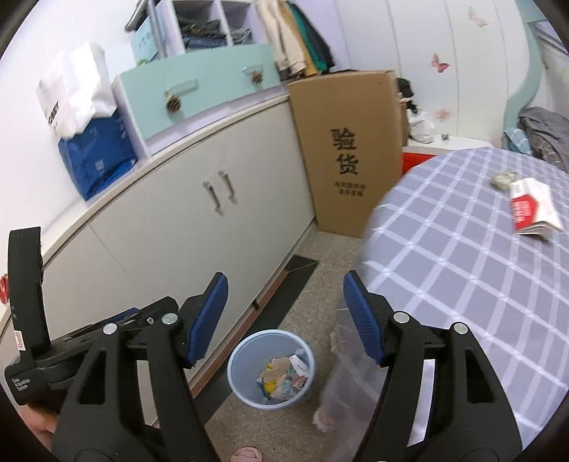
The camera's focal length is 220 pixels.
distance from the tall cardboard box at (349, 152) to the checked tabletop at (462, 284) ... 85.2cm
depth to the pale blue bin at (271, 370) ... 63.6cm
the surface at (357, 347) z-depth ... 12.1cm
which farther the checked tabletop at (462, 284) or the surface at (225, 254) ... the surface at (225, 254)
more distant: the surface at (341, 66) or the tall cardboard box at (349, 152) ... the surface at (341, 66)
the surface at (107, 155) camera depth ... 47.0cm
